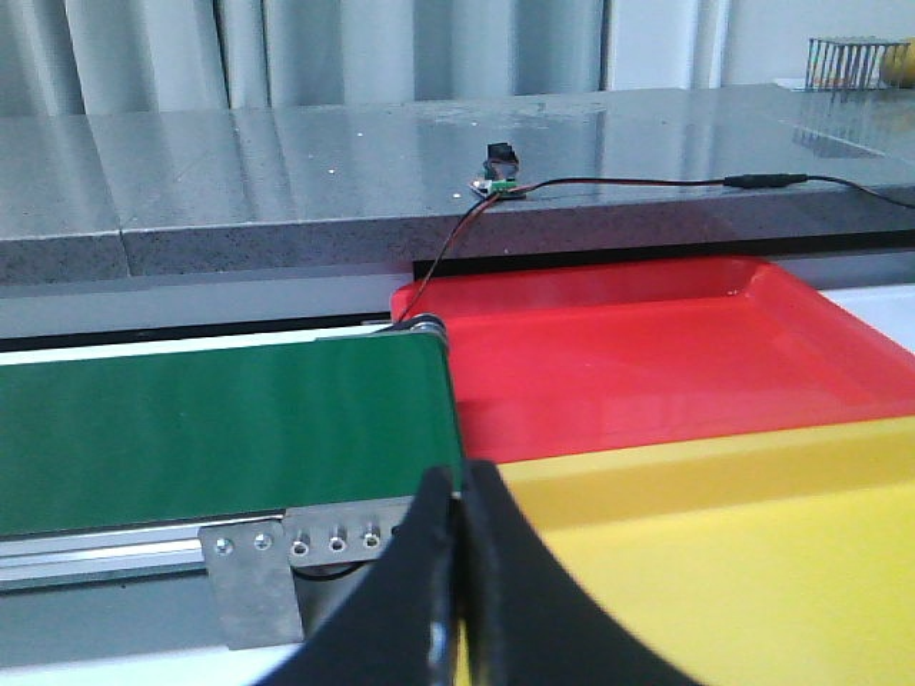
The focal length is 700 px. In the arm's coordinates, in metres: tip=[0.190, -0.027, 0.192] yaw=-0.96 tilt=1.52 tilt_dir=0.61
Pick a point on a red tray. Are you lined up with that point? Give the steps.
Red tray: pixel (644, 359)
Going straight down, the gripper lands: below the image
Gap right in the image ≈ 0.127 m
Gap up in the image ≈ 0.379 m
Image right, in the arm's axes = (cos(yaw), sin(yaw)) = (cos(-0.96), sin(-0.96)) = (0.574, -0.819)
Image up, in the arm's axes = (-sin(yaw), cos(yaw)) = (0.819, 0.574)
Move = gap right · image right + gap up · image up = 0.127 · (0.574, -0.819) + 0.379 · (0.819, 0.574) = (0.383, 0.114) m
Target = tip + move = (0.190, -0.027) + (0.383, 0.114) = (0.573, 0.087) m
Distance to move = √(0.383² + 0.114²) = 0.400 m
Lined up (within 0.02 m)? 0.400 ≥ 0.02, so no
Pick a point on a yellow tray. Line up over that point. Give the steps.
Yellow tray: pixel (744, 573)
Going straight down, the gripper lands: below the image
Gap right in the image ≈ 0.123 m
Gap up in the image ≈ 0.168 m
Image right, in the arm's axes = (cos(yaw), sin(yaw)) = (cos(-0.96), sin(-0.96)) = (0.574, -0.819)
Image up, in the arm's axes = (-sin(yaw), cos(yaw)) = (0.819, 0.574)
Move = gap right · image right + gap up · image up = 0.123 · (0.574, -0.819) + 0.168 · (0.819, 0.574) = (0.208, -0.004) m
Target = tip + move = (0.190, -0.027) + (0.208, -0.004) = (0.398, -0.031) m
Distance to move = √(0.208² + (-0.004)²) = 0.208 m
Lined up to begin with (within 0.02 m)? 0.208 ≥ 0.02, so no
